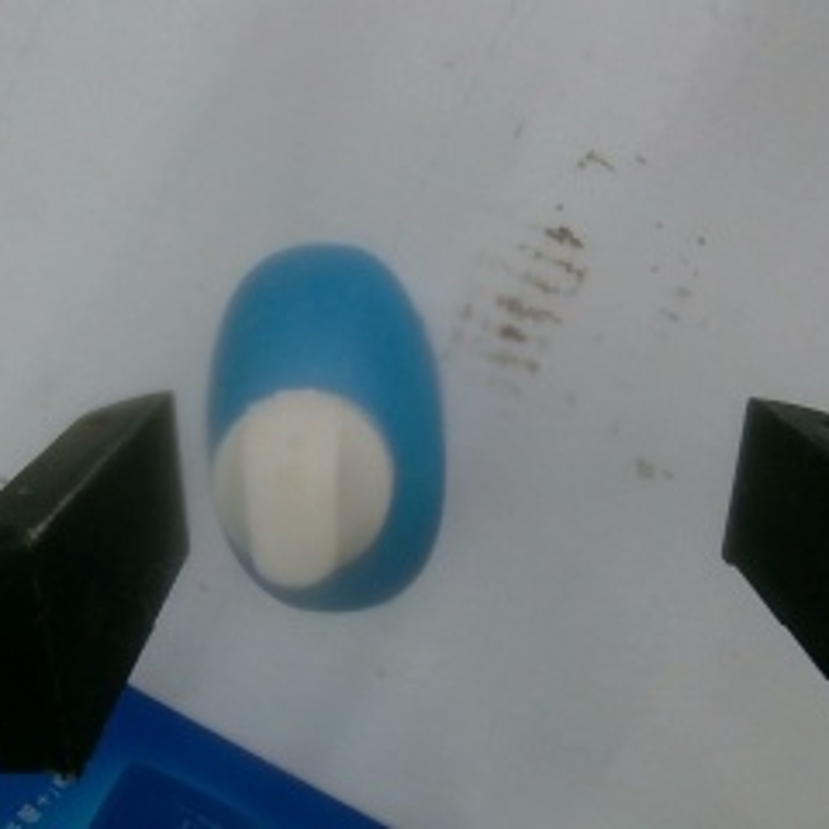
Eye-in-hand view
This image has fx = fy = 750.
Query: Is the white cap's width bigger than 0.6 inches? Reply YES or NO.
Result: YES
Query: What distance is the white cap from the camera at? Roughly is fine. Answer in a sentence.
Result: I'd say 5 inches.
